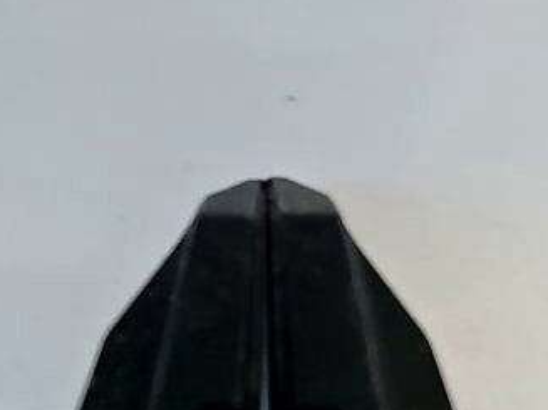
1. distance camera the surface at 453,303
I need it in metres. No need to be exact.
0.08 m
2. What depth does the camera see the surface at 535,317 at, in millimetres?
82 mm
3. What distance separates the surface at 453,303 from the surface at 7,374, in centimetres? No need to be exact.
8 cm
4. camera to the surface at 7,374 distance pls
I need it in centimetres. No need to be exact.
9 cm
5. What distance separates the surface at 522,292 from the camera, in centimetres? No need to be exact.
8 cm
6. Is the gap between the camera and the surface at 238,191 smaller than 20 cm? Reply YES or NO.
YES
